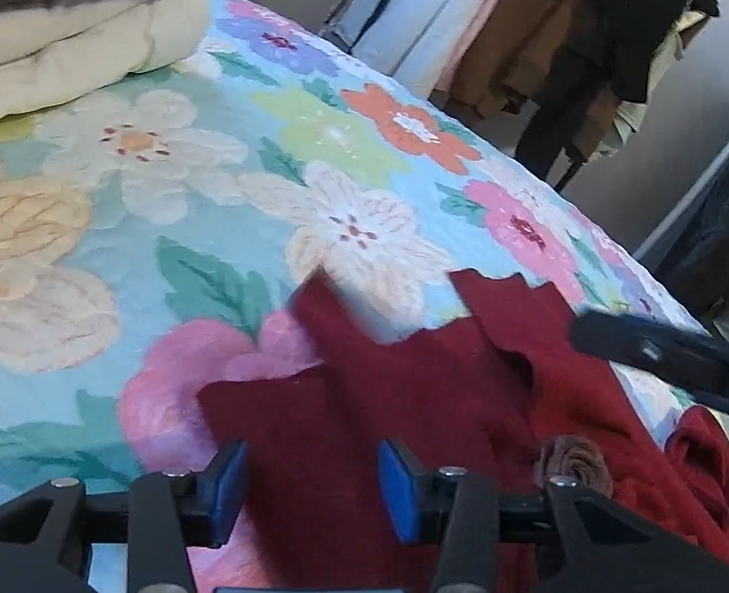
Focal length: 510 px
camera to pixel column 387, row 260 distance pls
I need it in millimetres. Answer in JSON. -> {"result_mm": 326}
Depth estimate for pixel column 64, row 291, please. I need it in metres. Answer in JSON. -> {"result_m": 0.181}
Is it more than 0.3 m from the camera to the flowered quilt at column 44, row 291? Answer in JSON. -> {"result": false}
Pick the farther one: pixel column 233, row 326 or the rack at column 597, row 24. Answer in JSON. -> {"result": "rack at column 597, row 24"}
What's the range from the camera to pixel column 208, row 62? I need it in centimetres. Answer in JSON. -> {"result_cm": 41.5}
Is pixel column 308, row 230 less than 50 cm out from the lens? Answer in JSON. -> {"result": true}
